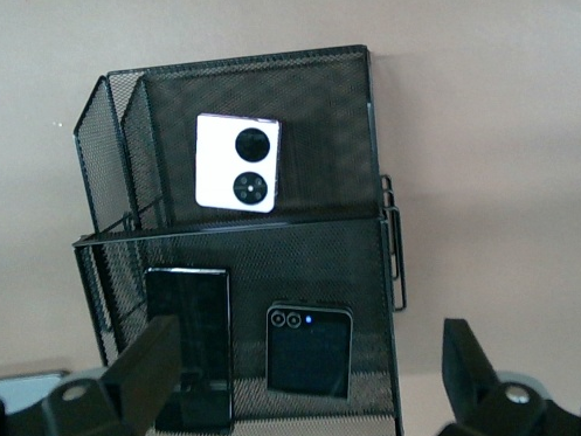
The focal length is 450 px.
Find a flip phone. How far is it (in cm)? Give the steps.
Position in the image: (309, 348)
Edges: (266, 349), (349, 353)
Size in the image = √((349 - 266)² + (353 - 349)²) = 83 px
Actual size ≈ 7.1 cm
Distance = focal length × actual size / size in the image = 450 × 7.1 / 83 = 38.5 cm
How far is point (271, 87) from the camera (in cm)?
47.8
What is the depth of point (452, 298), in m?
0.516
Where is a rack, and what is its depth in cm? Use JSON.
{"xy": [237, 61], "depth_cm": 46.4}
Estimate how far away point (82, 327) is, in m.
0.544
